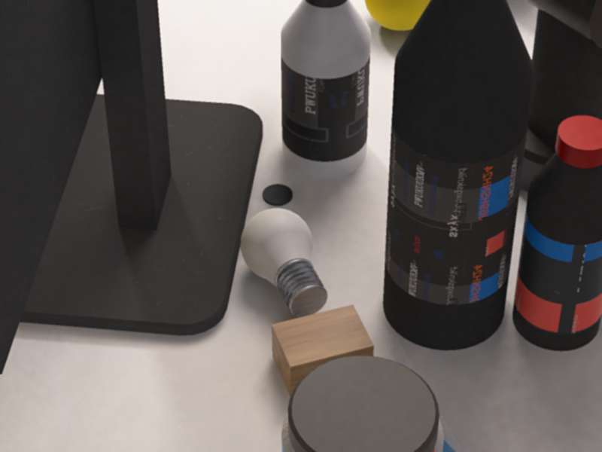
(1) From the point at (82, 319), how far is the bottle at (563, 243)? Roughly is fine.
Solution: ~12 inches
(2) Checking: how far is the coin at (277, 194) from my camera right now? Roughly is fine.
Solution: ~42 inches
(3) Tell me how far into the scene the bulb at (284, 258) sits, measured from the camera. Roughly is fine.
Solution: ~38 inches
(4) what depth is the bottle at (563, 243) at
Roughly is fine.
Solution: ~35 inches
(5) How distant is the block at (317, 342) from the coin at (277, 194)? Roughly is fine.
Solution: ~6 inches
(6) If I'm looking through this camera, how far away is the block at (317, 342)? Roughly is fine.
Solution: ~36 inches
